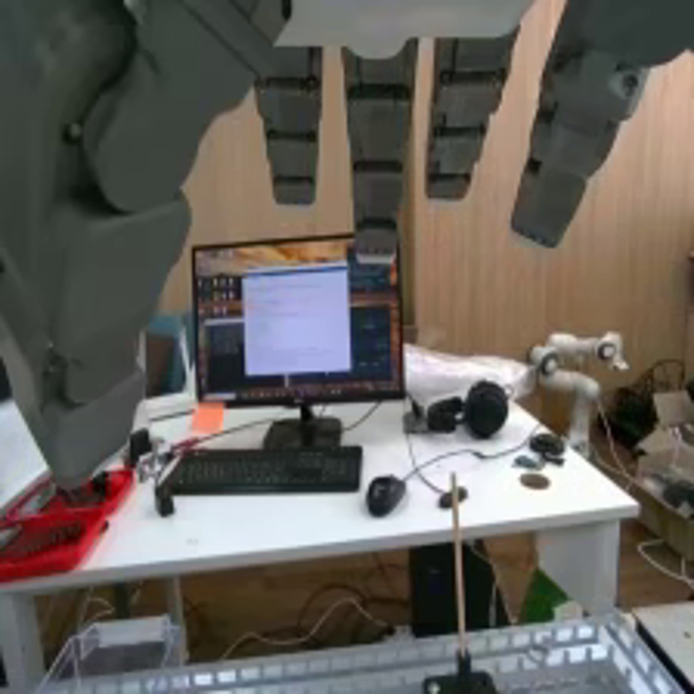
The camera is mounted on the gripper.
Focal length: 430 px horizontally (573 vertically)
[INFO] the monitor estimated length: 0.538 m.
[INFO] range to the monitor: 1.089 m.
